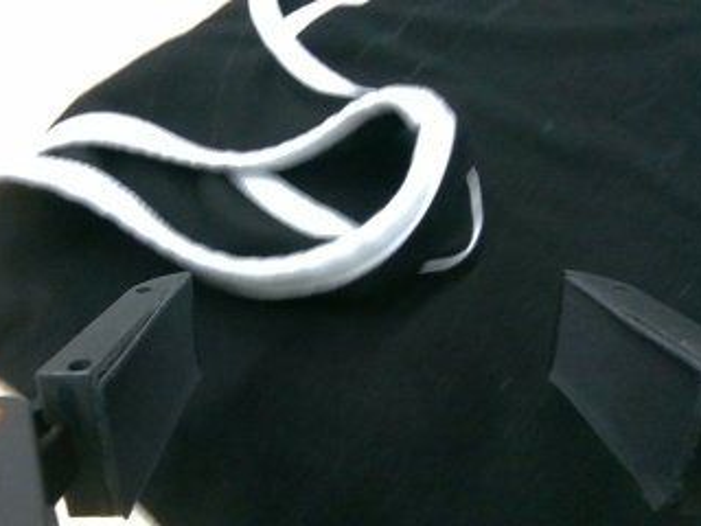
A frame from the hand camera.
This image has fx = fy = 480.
- Looking from the camera, how much further away is point column 456, row 25 than point column 318, row 108 in inches?
- ~1.3 inches
- camera to point column 130, row 229 distance pls
(in inches)
- ~6.1 inches
- Point column 3, row 147 — depth in inches?
- ~7.3 inches
- Estimate how far from the lens point column 88, row 391 is. (in inches)
- ~2.4 inches
- What distance separates point column 263, row 237 from the camera in inches?
- ~6.4 inches
